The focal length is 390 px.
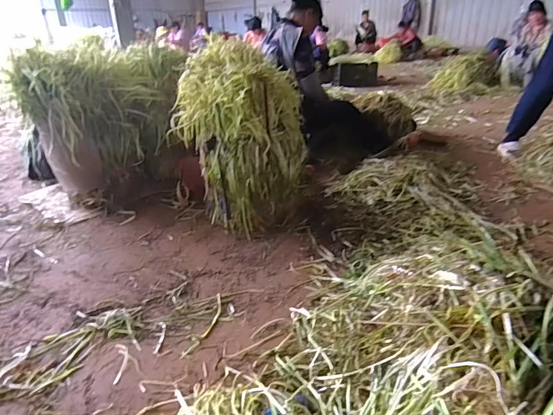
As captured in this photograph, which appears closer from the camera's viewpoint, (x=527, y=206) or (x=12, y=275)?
(x=12, y=275)

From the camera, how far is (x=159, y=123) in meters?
1.965

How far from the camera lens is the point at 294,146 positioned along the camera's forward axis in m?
1.507

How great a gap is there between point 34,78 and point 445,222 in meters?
1.749

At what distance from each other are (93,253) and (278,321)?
2.700ft

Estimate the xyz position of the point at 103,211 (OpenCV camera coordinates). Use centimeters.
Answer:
(-79.1, 2.0, 180.1)

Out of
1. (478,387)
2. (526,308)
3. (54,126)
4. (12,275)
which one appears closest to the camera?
(478,387)

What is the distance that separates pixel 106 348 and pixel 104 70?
119.9 cm

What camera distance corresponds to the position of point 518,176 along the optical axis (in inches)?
80.09

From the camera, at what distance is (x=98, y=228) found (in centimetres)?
167.7

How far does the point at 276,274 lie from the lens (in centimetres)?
135.9

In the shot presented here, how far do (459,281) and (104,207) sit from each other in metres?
1.543

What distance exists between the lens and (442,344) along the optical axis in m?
0.798

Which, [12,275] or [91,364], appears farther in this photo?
[12,275]

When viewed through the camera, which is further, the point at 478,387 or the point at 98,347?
the point at 98,347

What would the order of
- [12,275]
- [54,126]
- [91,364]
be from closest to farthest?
[91,364]
[12,275]
[54,126]

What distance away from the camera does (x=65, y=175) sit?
1.774 m

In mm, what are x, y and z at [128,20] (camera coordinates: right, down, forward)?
(-792, -999, 2111)

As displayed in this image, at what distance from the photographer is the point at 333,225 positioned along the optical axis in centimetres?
166.1

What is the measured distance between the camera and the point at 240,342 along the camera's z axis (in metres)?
1.091

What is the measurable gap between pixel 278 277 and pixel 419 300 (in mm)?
557

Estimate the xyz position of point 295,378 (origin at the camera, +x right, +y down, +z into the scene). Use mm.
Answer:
(47, 414, 958)

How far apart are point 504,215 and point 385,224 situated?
0.553 metres
